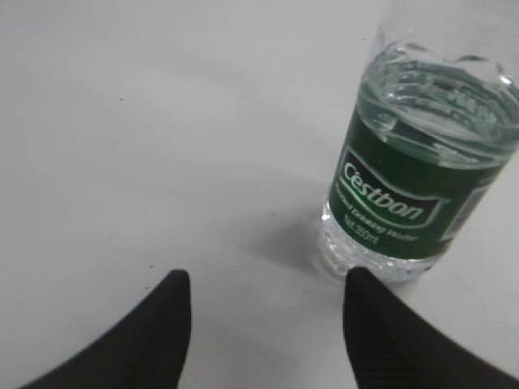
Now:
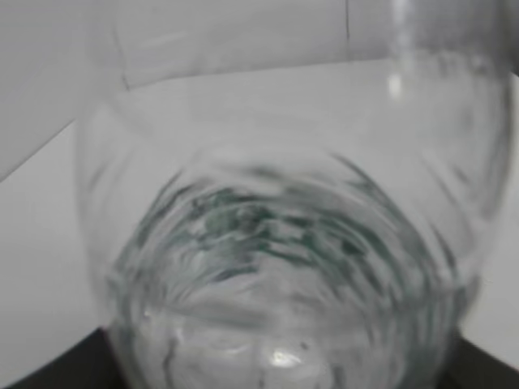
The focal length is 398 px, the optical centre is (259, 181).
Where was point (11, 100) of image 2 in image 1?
out of view
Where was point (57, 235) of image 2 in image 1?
out of view
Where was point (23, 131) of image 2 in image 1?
out of view
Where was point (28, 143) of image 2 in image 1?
out of view
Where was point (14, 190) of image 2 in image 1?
out of view
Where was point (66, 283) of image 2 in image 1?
out of view
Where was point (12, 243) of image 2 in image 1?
out of view
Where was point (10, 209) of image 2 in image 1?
out of view
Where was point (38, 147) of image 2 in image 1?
out of view
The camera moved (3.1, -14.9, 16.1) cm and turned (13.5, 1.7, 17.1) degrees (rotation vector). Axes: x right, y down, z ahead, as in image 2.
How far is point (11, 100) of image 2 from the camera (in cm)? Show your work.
Same point in image 1: out of view, so can't triangulate
Depth by eye ~ 44.2 cm
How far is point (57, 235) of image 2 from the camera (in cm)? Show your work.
Same point in image 1: out of view, so can't triangulate
Depth by eye ~ 34.2 cm
